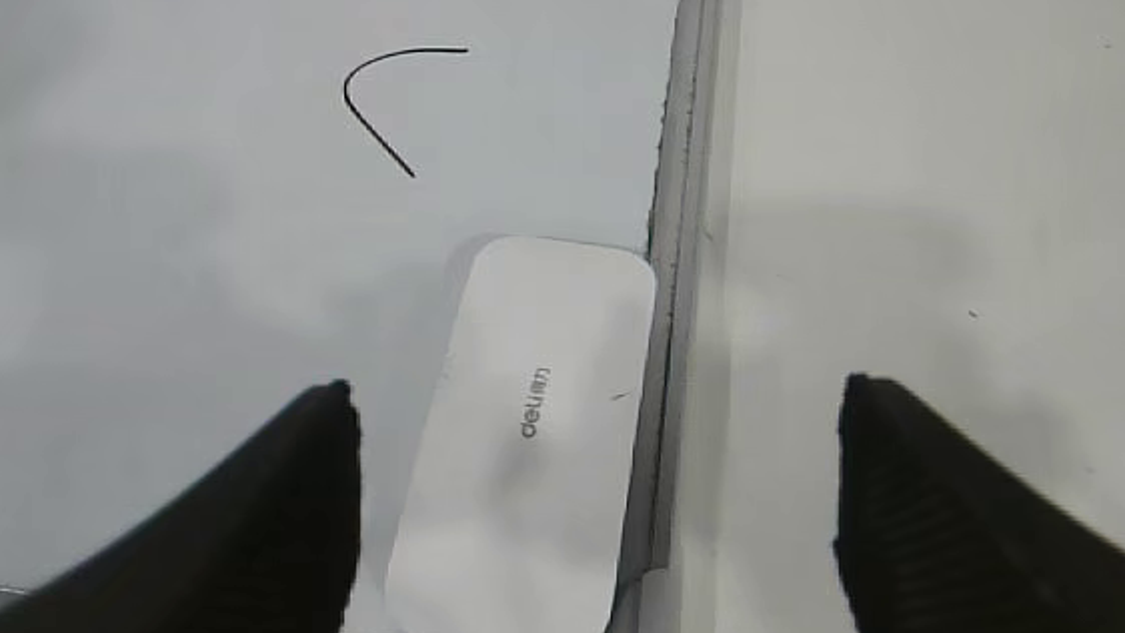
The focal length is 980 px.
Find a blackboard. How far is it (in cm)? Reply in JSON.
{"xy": [263, 195], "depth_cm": 37.4}
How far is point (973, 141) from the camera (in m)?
0.401
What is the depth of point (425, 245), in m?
0.362
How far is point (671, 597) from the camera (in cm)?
28.5
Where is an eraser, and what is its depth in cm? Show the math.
Location: (525, 443)
Endpoints: (423, 430), (631, 465)
Size in pixels = √((631 − 423)² + (465 − 430)²) = 211 px
Physical size ≈ 6.0 cm
Depth = focal length × physical size ÷ size in pixels = 980 × 6.0 ÷ 211 = 27.9 cm
